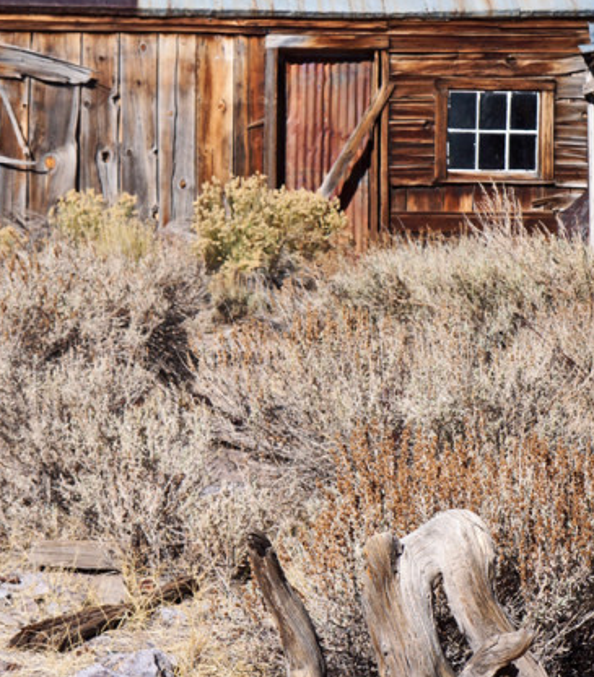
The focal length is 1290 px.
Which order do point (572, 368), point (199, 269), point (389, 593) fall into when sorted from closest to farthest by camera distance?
point (389, 593)
point (572, 368)
point (199, 269)

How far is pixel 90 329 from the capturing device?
329 inches

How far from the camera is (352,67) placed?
15.6 meters

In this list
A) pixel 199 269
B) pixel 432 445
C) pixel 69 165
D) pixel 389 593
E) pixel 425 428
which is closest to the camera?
pixel 389 593

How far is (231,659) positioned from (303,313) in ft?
13.2

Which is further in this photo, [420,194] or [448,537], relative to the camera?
[420,194]

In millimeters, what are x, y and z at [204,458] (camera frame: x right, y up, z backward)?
(-425, -549, -5907)

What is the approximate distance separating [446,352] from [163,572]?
1.88 m

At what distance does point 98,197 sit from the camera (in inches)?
499

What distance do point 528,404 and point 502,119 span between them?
10501 millimetres

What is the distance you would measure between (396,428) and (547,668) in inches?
85.0

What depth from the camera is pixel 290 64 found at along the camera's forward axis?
15.5 metres

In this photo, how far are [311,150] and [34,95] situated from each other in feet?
11.0

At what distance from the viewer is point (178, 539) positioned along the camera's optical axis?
213 inches

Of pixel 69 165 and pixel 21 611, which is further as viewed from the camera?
pixel 69 165

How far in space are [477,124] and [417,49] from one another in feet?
3.75

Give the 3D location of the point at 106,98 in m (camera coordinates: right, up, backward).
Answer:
(-2.25, 2.83, -15.30)

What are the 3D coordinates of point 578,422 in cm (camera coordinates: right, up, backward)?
(114, -34, -536)

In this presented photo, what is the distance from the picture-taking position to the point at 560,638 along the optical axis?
3767 millimetres

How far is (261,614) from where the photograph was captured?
4.10 metres

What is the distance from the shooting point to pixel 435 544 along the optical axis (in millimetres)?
2844

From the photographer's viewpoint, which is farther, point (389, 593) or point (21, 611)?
point (21, 611)

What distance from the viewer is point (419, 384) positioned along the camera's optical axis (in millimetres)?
5942
